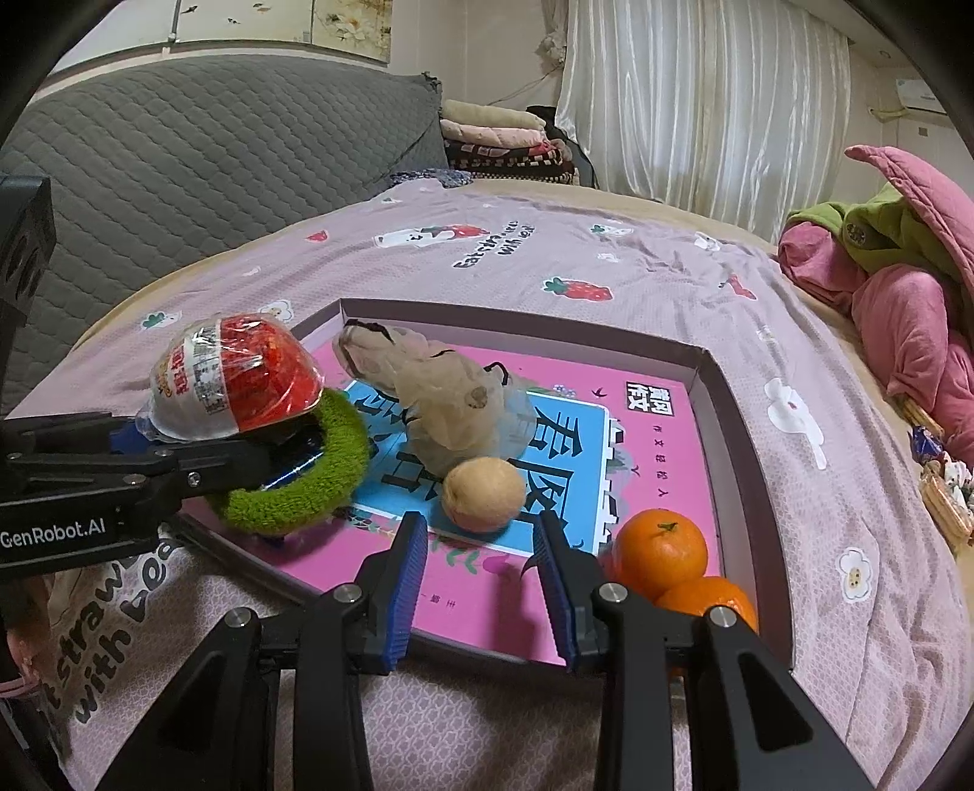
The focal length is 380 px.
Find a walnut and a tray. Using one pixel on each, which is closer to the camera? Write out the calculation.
Walnut: at (483, 494), depth ≈ 13.7 cm
Tray: at (709, 389), depth ≈ 21.7 cm
Depths: 13.7 < 21.7
Closer to the camera: walnut
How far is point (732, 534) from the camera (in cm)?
14.0
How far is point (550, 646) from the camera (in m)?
0.114
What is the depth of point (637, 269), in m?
0.450
